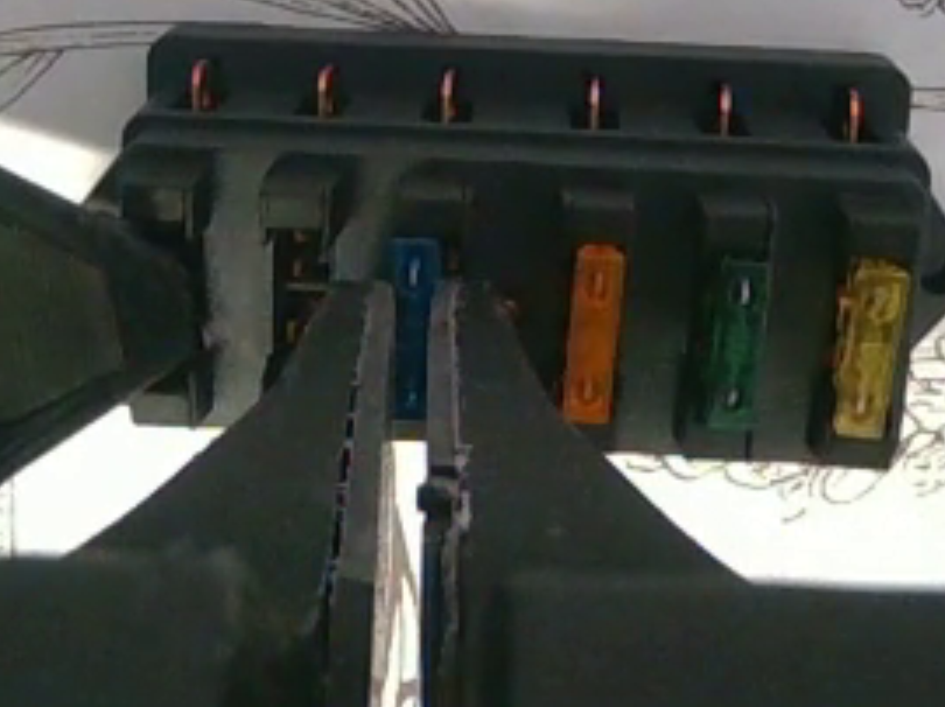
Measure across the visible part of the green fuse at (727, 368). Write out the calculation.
True span: about 1.9 cm
Endpoints: (719, 430), (743, 260)
Span in the image = sqrt((743 - 719)^2 + (430 - 260)^2) = 172 px
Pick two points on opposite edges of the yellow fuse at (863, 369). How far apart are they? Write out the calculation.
True span: about 2.0 cm
Endpoints: (853, 435), (881, 259)
Span in the image = sqrt((881 - 853)^2 + (435 - 259)^2) = 178 px
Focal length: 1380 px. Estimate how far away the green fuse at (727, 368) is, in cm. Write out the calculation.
Depth = focal length * true span / span in the image = 1380 * 1.9 / 172 = 15.2 cm
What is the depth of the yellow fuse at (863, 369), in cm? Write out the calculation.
Depth = focal length * true span / span in the image = 1380 * 2.0 / 178 = 15.5 cm
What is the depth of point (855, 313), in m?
0.146
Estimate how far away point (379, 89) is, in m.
0.171
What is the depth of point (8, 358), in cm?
13.5
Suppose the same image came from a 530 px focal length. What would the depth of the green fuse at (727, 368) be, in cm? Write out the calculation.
Depth = focal length * true span / span in the image = 530 * 1.9 / 172 = 5.9 cm
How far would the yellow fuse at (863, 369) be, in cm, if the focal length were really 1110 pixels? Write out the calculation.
Depth = focal length * true span / span in the image = 1110 * 2.0 / 178 = 12.5 cm
